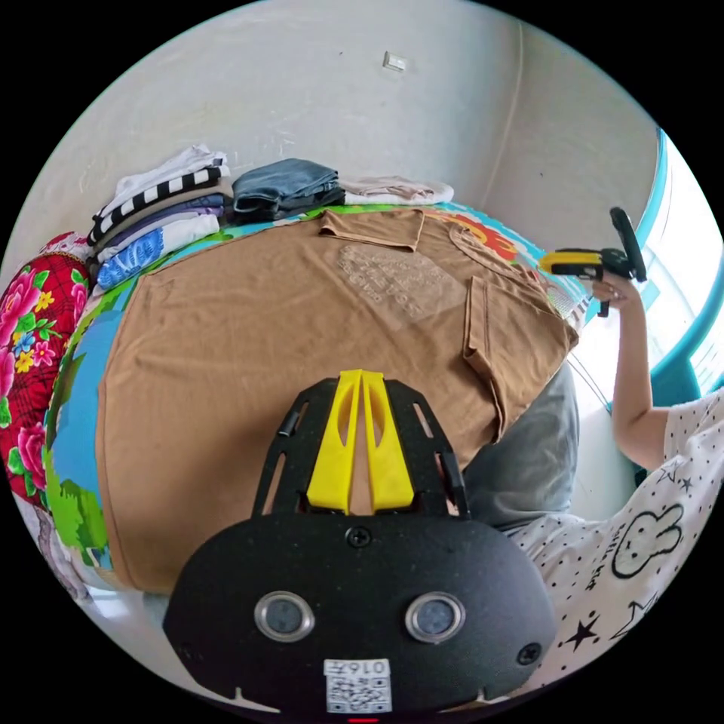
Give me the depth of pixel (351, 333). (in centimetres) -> It's about 27.5 centimetres away.
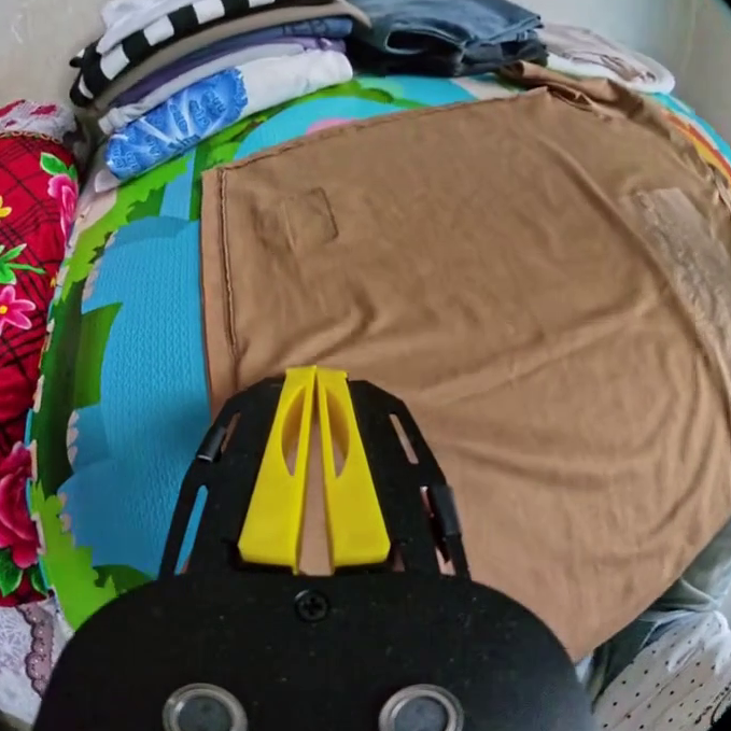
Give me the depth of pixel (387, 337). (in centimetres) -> It's about 23.0 centimetres away.
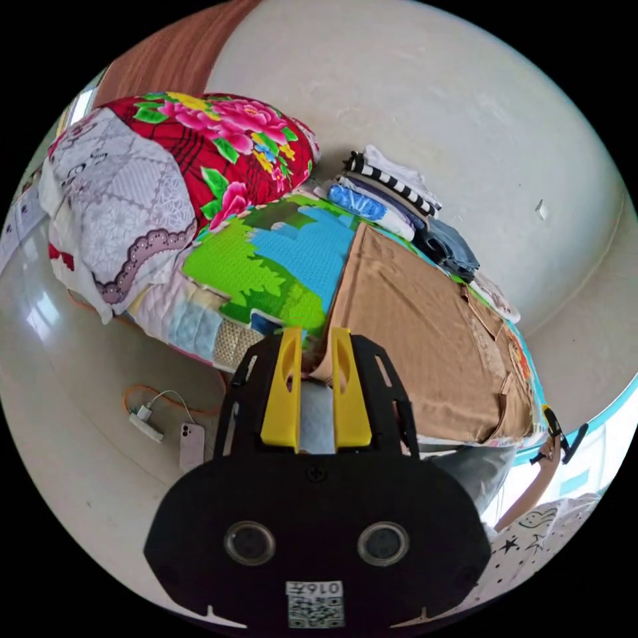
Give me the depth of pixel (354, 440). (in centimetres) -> It's about 6.0 centimetres away.
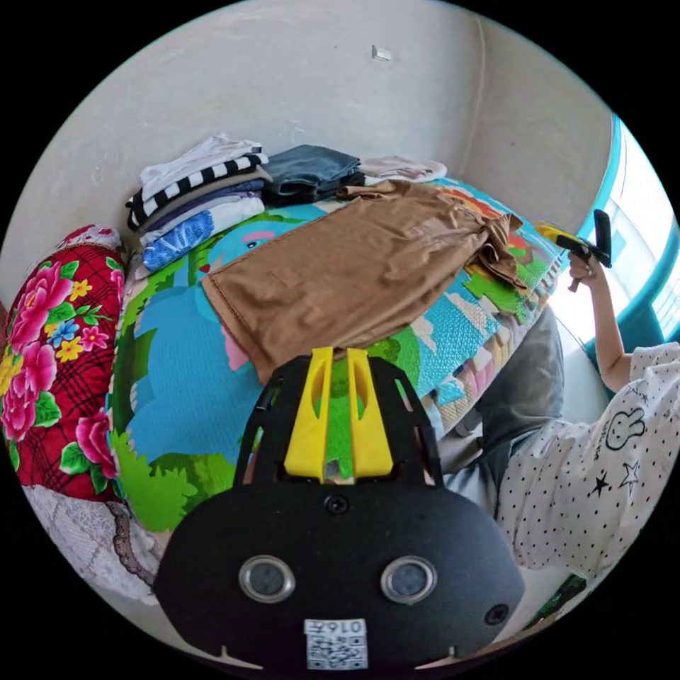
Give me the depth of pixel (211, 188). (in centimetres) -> It's about 40.8 centimetres away.
